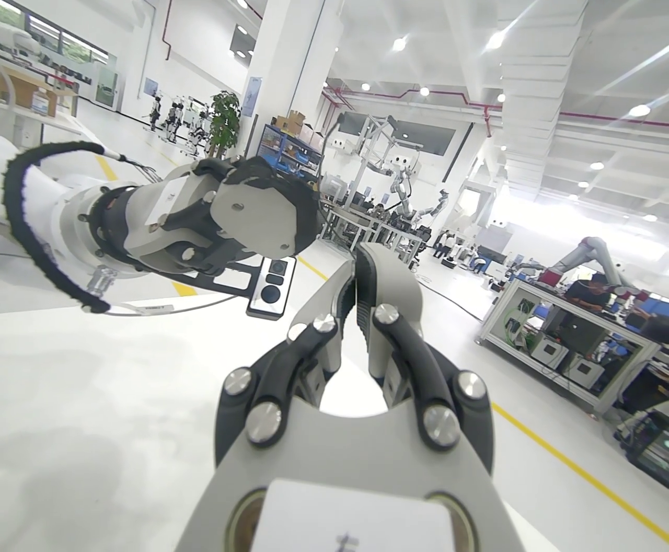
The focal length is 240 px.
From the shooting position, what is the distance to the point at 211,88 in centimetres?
646.5

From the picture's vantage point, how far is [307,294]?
234.4 centimetres

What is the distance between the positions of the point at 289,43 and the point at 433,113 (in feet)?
13.204

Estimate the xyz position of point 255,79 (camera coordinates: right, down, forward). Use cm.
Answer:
(-188.8, -339.3, 442.1)

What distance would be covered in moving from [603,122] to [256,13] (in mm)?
7984

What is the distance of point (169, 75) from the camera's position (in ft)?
19.852

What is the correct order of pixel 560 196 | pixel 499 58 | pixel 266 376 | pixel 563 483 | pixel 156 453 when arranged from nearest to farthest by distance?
pixel 266 376, pixel 156 453, pixel 563 483, pixel 499 58, pixel 560 196

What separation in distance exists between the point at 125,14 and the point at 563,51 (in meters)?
9.176

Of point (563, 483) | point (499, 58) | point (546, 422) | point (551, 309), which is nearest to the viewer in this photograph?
point (563, 483)

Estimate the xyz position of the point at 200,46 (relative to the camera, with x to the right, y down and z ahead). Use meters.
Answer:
(-4.022, -5.548, 6.091)

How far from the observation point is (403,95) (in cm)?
638.3

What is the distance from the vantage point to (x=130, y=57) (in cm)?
568.1

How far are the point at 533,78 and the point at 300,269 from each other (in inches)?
191.75

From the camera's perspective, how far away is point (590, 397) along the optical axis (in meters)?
2.329

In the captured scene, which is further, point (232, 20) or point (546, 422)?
point (232, 20)

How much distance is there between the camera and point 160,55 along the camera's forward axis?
5889 mm

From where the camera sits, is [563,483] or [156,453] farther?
[563,483]

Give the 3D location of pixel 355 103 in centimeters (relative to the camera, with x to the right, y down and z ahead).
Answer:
(1.3, -460.7, 689.1)

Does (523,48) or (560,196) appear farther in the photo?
(560,196)

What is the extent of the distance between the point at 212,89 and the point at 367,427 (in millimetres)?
8886

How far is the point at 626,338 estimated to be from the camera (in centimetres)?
232.0

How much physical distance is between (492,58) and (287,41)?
3.686m

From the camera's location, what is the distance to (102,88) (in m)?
5.478
